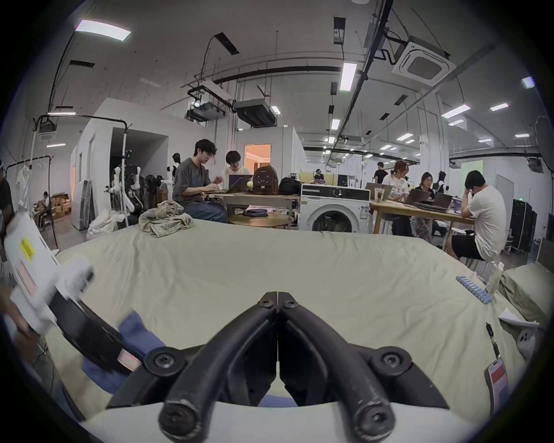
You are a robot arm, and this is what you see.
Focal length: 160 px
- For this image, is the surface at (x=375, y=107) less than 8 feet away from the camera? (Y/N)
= N.
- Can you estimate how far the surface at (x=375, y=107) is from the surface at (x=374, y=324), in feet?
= 28
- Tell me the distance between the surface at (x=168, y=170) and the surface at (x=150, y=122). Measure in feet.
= 6
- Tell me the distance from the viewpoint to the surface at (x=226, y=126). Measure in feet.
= 18
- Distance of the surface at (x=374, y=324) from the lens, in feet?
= 1
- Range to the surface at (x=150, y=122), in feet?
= 10
